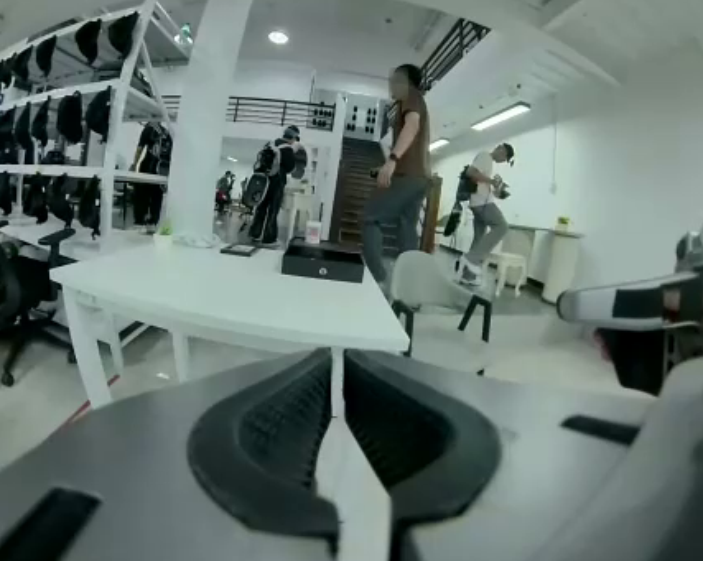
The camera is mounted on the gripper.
depth of the point at x=422, y=43 ... 4.3m
distance from camera to the point at x=249, y=83 ... 4.7m
the point at x=249, y=83 to the point at x=367, y=130 straight line ... 3.4m
the point at x=219, y=20-the point at x=305, y=58 closer to camera ... The point at x=219, y=20
farther target (the point at x=237, y=134, the point at x=367, y=130) ... The point at x=367, y=130
Distance (the point at x=219, y=20, the point at x=422, y=43) ... 6.0m
the point at x=316, y=106 depth from viewpoint ... 5.2m
Euclidean the point at x=237, y=134–the point at x=316, y=106 ... 2.1m
